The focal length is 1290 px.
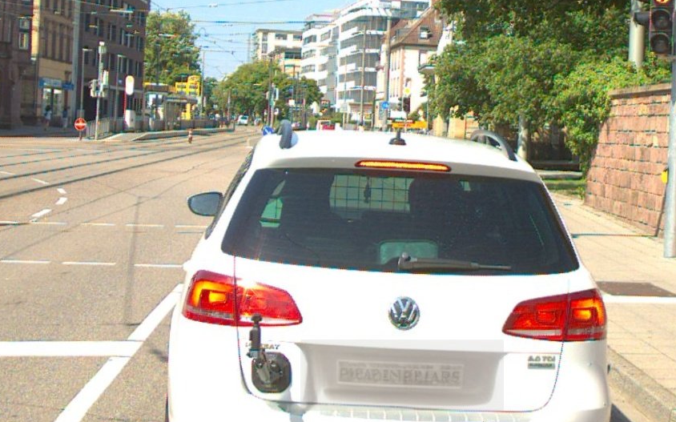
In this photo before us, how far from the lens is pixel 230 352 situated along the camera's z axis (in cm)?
465

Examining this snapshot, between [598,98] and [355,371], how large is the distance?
1829 centimetres

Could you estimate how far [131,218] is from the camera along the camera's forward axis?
62.1ft

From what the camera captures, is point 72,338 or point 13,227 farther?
point 13,227

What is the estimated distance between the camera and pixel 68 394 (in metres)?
6.92

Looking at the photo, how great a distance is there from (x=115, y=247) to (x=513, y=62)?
2874 cm

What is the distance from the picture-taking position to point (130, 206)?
2127 centimetres

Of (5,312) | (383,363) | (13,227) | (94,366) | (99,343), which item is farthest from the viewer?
(13,227)

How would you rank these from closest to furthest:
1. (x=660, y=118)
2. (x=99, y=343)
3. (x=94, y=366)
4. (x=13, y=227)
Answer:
(x=94, y=366) < (x=99, y=343) < (x=13, y=227) < (x=660, y=118)

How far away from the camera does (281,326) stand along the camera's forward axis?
5043mm

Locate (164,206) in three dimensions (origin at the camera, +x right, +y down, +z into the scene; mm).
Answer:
(-2877, -70, 21563)

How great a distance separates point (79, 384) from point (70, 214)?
1270 centimetres

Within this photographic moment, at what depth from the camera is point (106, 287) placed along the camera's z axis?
37.1 ft

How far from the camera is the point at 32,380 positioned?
733 centimetres

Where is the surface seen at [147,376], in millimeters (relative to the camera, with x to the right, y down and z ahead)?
(-1097, 908, 7550)

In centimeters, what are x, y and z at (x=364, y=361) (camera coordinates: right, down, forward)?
(9, 50, 461)

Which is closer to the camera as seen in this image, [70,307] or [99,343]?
[99,343]

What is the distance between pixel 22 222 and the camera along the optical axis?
17.9 meters

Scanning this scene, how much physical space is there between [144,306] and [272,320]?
231 inches

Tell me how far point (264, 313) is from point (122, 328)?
474 centimetres

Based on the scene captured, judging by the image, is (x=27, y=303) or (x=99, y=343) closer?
(x=99, y=343)

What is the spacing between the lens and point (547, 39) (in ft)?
129

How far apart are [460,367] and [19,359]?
409 cm
